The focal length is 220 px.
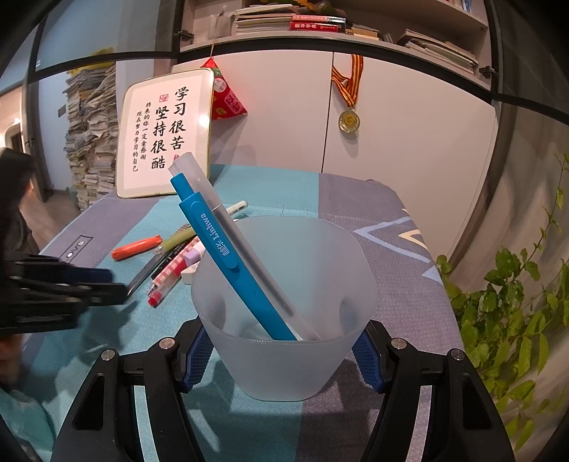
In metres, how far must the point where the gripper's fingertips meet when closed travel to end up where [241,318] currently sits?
0.035

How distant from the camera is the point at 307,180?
40.8 cm

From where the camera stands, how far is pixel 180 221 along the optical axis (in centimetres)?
27.5

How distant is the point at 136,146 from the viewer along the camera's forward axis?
0.308m

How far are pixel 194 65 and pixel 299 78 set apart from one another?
337mm

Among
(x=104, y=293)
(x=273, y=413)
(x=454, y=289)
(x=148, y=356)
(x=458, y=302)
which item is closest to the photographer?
(x=148, y=356)

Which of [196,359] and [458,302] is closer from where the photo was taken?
[196,359]

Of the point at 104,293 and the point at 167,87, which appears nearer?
the point at 104,293

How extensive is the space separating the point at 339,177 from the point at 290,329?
0.401 m

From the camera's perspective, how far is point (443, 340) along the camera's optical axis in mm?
145

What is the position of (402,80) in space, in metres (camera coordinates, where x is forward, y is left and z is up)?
(0.393, -0.315, 0.426)

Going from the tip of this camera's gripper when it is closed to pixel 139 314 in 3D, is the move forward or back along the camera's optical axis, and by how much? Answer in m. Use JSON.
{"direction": "forward", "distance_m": 0.028}

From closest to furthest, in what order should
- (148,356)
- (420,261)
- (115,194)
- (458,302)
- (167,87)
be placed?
1. (148,356)
2. (420,261)
3. (167,87)
4. (115,194)
5. (458,302)

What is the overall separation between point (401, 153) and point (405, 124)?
8.6 cm

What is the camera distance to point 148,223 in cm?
27.0

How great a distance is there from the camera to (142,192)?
12.92 inches

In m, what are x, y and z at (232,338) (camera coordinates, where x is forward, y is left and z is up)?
(0.065, 0.016, -0.031)

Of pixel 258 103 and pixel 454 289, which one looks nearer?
pixel 454 289

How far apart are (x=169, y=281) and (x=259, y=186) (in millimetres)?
240

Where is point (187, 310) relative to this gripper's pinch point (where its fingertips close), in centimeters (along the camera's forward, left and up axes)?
(4.0, 8.3, -2.1)

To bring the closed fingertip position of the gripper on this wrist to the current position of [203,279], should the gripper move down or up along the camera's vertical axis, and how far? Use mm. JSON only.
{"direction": "up", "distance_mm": 20}

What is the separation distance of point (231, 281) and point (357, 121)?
0.554m

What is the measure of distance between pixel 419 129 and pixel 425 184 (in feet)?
0.553

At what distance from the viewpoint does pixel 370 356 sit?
0.244 feet

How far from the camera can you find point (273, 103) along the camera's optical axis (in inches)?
20.48

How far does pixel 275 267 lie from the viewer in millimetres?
124

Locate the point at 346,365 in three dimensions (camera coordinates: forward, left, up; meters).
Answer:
(0.135, -0.046, -0.088)
